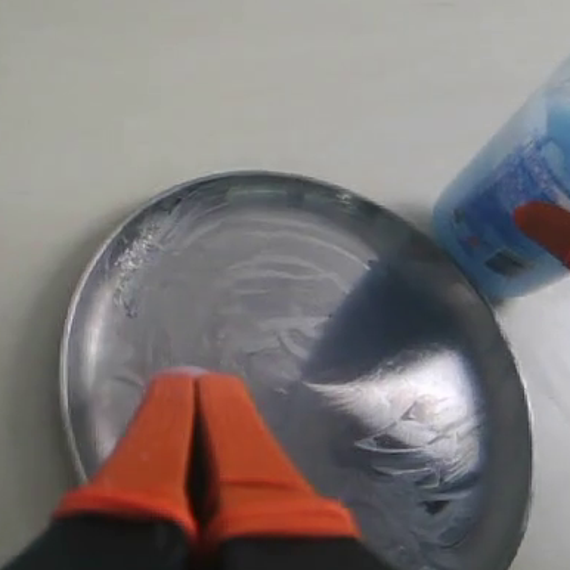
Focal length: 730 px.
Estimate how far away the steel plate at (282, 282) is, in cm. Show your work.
Physical size ≈ 25.7 cm
Edge pixels: (79, 286), (530, 445)
Apparent size = √((530 − 79)² + (445 − 286)²) = 478 px
Distance from the camera = focal length × physical size ÷ apparent size = 730 × 25.7 ÷ 478 = 39.2 cm
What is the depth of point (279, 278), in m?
0.42
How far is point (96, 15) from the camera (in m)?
0.51
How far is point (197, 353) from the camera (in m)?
0.39
